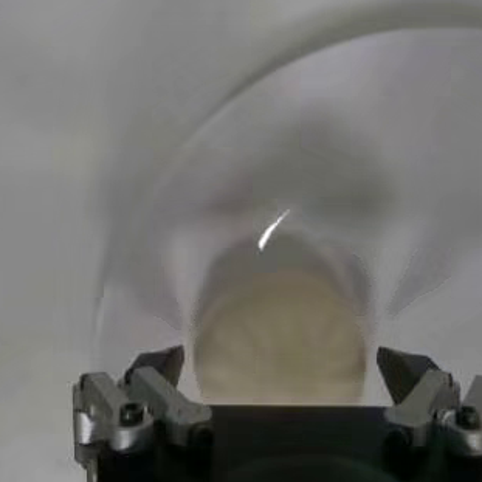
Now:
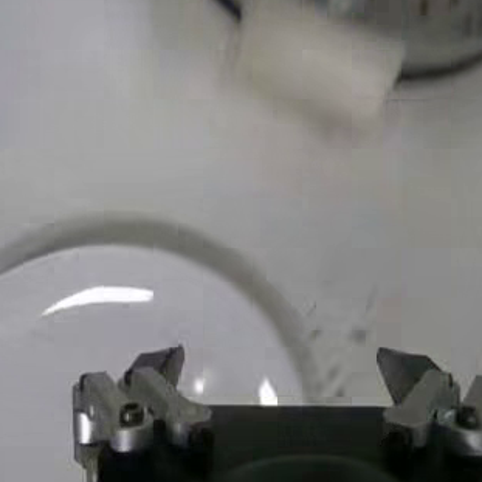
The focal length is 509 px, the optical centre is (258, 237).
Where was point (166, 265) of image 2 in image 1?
[455, 68]
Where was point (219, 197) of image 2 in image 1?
out of view
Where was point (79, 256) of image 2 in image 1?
[309, 85]
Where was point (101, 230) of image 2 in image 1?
[325, 43]
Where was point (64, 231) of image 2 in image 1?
[267, 60]
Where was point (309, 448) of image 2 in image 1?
on the gripper
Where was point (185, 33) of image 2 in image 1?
out of view
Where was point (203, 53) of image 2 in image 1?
out of view
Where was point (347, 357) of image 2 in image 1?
out of view
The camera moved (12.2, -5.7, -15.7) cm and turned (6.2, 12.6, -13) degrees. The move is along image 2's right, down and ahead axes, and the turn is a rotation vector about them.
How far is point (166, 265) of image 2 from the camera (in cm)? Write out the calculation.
Match in image 1: (455, 68)
Lens distortion: small
Without the rotation = (455, 68) rotated by (-6.2, -12.6, 13) degrees = (356, 167)
Disparity in x = 356 - 166 = 190 px
Pixels from centre = 356 - 258 = 98 px
Depth = (focal length · move right - pixels from centre · move ahead) / disparity = (509 · 12.2 - 98 · (-15.7)) / 190 = (6209.8 - (-1538.6)) / 190 = 7748.4 / 190 = 40.8 cm
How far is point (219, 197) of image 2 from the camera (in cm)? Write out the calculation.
Match in image 1: out of view, so can't triangulate
Depth by eye ≈ 43.2 cm
